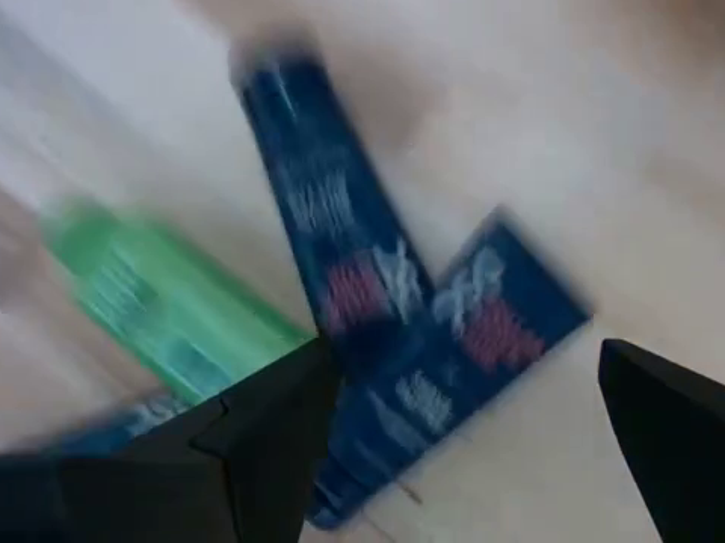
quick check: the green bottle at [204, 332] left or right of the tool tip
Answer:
left
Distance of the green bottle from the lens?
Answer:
0.144 meters
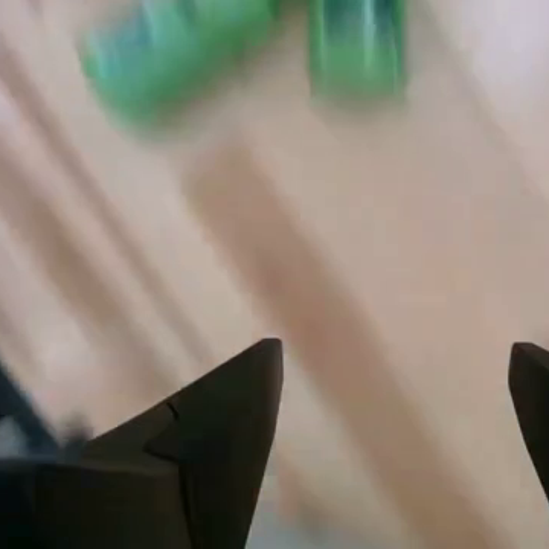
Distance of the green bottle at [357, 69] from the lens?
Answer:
0.198 meters
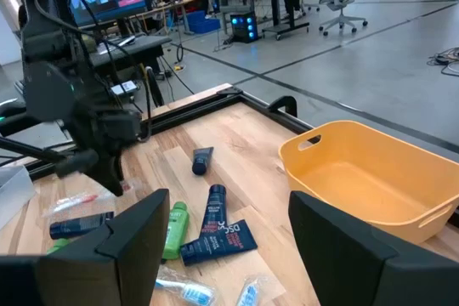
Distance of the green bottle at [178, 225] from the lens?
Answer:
0.414 meters
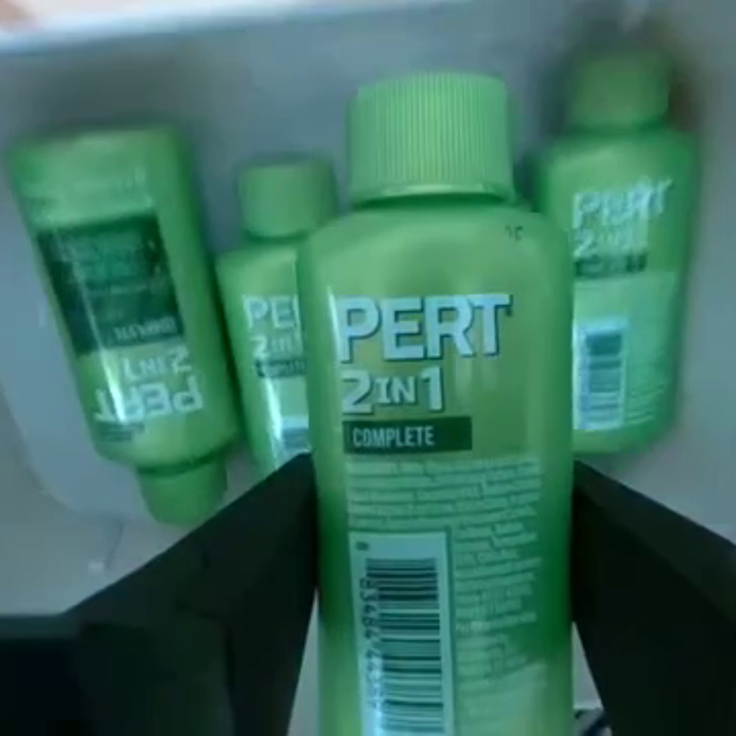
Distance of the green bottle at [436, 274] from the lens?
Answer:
0.078 meters
